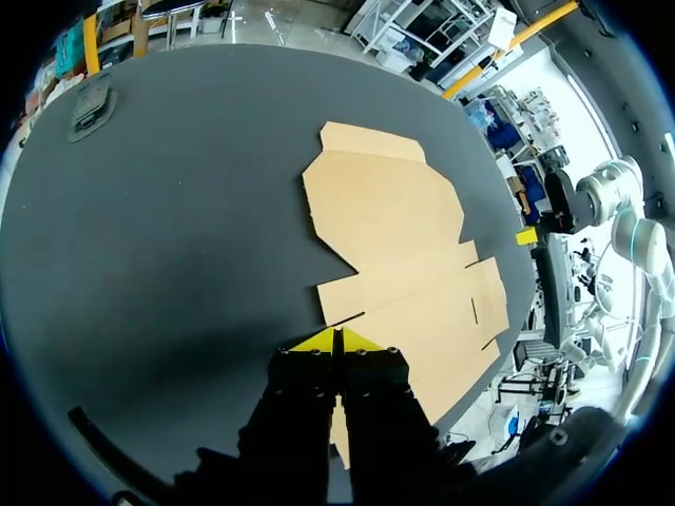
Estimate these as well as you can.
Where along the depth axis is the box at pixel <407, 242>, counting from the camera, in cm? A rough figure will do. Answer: 25
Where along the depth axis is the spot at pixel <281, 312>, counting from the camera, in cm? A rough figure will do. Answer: 17
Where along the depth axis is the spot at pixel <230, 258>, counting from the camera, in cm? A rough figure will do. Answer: 16
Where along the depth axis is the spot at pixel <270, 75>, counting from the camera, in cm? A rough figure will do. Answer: 23
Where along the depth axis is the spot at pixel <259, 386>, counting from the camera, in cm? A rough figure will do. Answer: 14
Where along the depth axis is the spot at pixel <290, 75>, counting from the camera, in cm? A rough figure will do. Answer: 25
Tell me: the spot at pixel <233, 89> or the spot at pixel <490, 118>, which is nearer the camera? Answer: spot at pixel <233, 89>
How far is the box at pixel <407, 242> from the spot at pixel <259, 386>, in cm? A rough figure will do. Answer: 21
